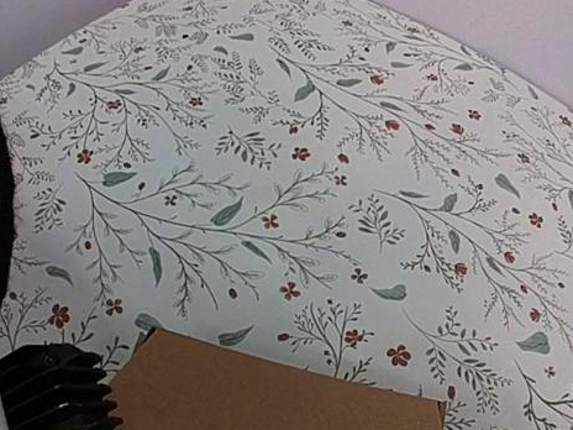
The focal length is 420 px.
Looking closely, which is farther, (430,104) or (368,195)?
(430,104)

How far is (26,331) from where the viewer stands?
273mm

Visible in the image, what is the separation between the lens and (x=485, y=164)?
393mm

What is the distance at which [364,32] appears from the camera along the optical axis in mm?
515

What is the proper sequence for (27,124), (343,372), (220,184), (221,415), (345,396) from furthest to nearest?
(27,124) → (220,184) → (343,372) → (345,396) → (221,415)

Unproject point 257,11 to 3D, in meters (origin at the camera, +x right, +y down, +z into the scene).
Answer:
(-0.037, -0.281, 0.535)

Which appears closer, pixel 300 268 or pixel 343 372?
pixel 343 372

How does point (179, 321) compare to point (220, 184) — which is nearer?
point (179, 321)

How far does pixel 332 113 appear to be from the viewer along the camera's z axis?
42.0 cm

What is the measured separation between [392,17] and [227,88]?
11.10 inches

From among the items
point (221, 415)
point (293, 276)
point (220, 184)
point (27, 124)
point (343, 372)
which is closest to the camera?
point (221, 415)

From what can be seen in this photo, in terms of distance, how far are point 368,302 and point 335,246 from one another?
0.05 meters

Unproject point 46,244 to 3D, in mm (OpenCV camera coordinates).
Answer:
(-204, 23, 318)

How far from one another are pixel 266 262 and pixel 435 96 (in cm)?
28.2

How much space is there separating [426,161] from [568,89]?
276 millimetres

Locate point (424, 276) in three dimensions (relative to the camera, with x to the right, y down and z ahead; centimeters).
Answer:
(10.9, 4.7, 32.0)

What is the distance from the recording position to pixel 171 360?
0.783ft

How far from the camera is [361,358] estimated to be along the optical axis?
281 mm

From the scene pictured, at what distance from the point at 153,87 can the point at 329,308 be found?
30.4 centimetres

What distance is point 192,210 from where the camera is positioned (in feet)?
1.13

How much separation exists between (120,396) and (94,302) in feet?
0.37

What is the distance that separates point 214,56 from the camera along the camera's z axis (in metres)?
0.47

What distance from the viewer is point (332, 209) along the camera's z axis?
351 mm
